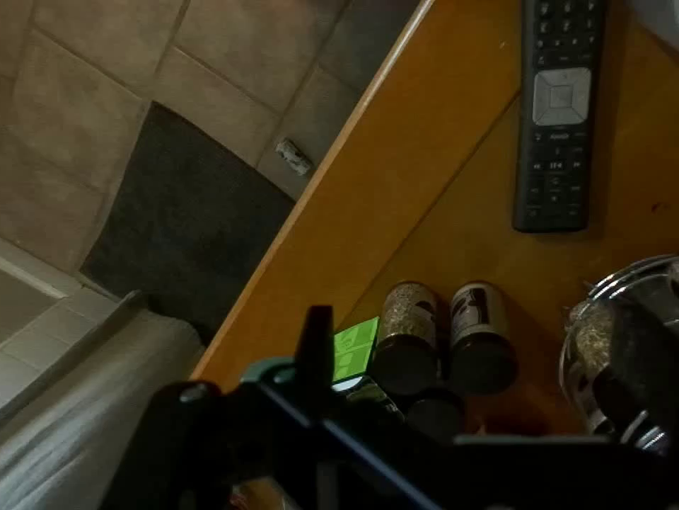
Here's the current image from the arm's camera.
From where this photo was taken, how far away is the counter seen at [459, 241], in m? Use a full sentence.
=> The counter seen at [459, 241] has a depth from the camera of 0.405 m.
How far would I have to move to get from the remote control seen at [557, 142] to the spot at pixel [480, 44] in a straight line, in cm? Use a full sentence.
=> The straight-line distance between the remote control seen at [557, 142] and the spot at pixel [480, 44] is 8.2 cm.
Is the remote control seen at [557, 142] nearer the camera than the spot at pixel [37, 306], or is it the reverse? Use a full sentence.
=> Looking at the remote control seen at [557, 142] and the spot at pixel [37, 306], what sits nearer the lens is the remote control seen at [557, 142].
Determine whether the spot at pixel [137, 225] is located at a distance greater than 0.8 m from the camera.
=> Yes.
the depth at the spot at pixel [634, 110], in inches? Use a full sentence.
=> The spot at pixel [634, 110] lies at roughly 13.3 in from the camera.
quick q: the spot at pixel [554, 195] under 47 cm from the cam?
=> Yes.
